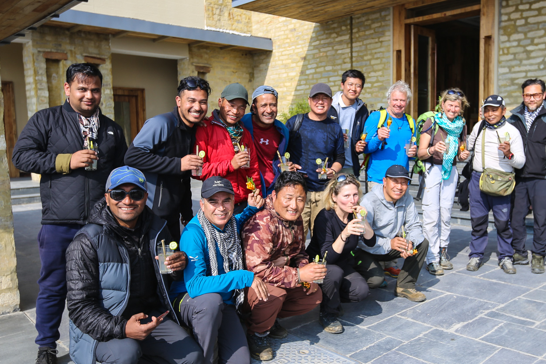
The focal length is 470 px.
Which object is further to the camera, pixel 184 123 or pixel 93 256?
pixel 184 123

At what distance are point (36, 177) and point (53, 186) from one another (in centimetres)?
893

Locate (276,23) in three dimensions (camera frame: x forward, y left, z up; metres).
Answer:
(14.87, -0.15, 4.95)

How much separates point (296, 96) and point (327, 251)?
1133cm

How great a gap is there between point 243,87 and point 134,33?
10059 mm

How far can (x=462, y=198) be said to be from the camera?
485cm

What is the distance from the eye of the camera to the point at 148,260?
104 inches

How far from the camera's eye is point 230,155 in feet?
11.0

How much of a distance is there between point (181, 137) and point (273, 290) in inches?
47.9

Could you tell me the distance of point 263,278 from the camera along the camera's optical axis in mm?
3006

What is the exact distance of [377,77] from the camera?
11889 mm

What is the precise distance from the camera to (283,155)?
12.5ft

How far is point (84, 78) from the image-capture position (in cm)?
308

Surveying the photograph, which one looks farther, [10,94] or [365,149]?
[10,94]

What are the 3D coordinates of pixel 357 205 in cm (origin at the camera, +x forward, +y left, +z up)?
(351, -64, -18)

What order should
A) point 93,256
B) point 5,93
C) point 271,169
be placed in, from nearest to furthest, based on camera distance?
point 93,256 → point 271,169 → point 5,93

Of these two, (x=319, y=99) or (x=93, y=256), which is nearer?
(x=93, y=256)

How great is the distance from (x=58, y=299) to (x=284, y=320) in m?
1.59

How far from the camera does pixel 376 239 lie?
12.3ft

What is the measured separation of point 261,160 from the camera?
146 inches

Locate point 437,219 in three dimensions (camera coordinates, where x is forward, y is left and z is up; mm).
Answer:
(4536, -1634, -368)

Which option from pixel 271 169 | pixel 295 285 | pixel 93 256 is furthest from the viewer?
pixel 271 169

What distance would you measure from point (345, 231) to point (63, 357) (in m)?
2.05
